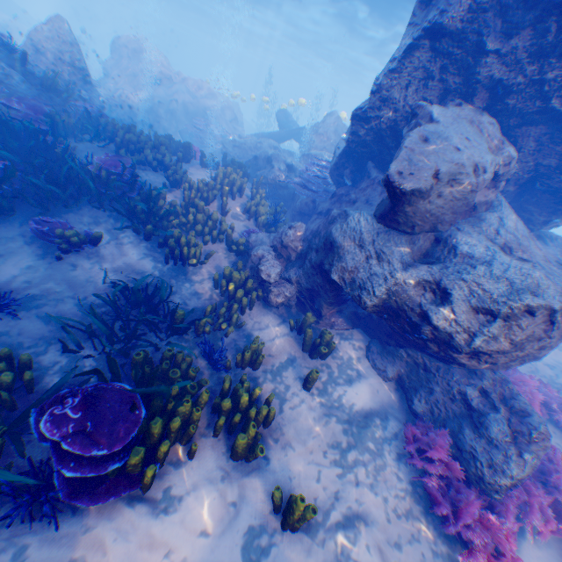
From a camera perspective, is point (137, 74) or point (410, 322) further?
point (137, 74)

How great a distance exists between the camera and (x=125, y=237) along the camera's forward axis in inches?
268

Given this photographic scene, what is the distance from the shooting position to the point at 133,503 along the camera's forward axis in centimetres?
336

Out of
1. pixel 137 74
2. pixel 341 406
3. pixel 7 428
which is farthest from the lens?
pixel 137 74

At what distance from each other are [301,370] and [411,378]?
2376 millimetres

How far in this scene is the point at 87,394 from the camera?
3449 mm

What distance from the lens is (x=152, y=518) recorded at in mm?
3301

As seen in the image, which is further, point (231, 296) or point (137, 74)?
point (137, 74)

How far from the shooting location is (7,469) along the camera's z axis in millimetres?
3158

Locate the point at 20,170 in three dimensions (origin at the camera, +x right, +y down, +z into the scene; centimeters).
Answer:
(-598, -253, 646)

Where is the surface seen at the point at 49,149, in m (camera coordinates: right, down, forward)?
(-5.83, -3.30, 7.07)

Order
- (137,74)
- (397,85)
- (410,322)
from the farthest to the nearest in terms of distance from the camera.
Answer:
(137,74)
(397,85)
(410,322)

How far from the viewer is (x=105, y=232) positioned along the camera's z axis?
21.9 ft

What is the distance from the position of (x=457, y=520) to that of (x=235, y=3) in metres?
45.5

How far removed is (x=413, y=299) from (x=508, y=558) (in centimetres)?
407

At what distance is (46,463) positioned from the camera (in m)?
3.21

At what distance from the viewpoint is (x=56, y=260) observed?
5789mm

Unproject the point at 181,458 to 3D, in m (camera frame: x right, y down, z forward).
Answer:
(-1.39, 2.48, 3.92)

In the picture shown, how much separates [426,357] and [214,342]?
4430 mm

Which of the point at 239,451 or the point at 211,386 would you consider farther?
the point at 211,386

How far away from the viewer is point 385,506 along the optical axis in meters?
4.26

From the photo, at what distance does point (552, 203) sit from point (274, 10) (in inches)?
1395

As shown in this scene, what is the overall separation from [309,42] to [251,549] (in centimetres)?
4778
